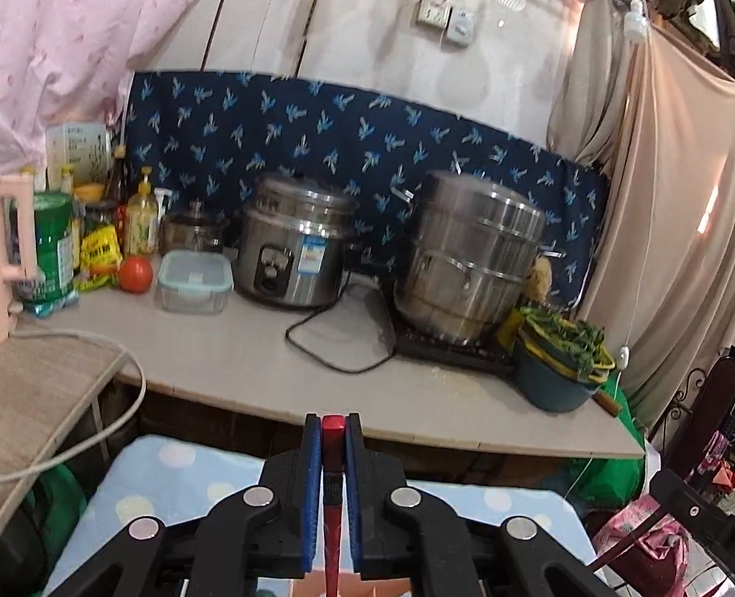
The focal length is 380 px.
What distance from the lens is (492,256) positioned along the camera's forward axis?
2.214 feet

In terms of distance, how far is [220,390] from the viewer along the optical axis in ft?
1.629

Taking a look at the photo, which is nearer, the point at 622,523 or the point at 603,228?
the point at 622,523

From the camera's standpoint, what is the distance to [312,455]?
0.093 meters

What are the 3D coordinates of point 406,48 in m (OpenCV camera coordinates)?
(0.132, -0.744, 0.932)

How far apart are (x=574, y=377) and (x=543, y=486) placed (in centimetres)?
43.0

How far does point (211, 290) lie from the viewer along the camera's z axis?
2.116ft

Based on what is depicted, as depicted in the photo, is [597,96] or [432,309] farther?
[597,96]

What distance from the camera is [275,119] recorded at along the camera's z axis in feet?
2.902

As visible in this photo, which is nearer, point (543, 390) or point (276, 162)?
point (543, 390)

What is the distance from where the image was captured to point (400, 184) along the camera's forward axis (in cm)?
98.2

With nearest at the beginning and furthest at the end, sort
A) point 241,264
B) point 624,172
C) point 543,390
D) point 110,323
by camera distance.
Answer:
point 110,323 → point 543,390 → point 241,264 → point 624,172

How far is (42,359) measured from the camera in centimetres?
36.9

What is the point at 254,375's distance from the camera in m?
0.553

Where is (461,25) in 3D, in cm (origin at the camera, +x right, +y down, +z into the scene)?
(30.1, -82.5, 88.1)

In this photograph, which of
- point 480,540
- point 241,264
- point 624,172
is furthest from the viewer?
point 624,172

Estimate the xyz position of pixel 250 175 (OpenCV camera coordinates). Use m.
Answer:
(-0.313, -0.341, 0.954)

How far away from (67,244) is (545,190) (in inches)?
46.90

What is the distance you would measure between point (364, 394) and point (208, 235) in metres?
0.562

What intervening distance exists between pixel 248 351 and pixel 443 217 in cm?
43.0

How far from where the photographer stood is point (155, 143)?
34.83 inches

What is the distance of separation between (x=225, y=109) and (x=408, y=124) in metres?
0.490

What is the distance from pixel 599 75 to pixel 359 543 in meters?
1.324
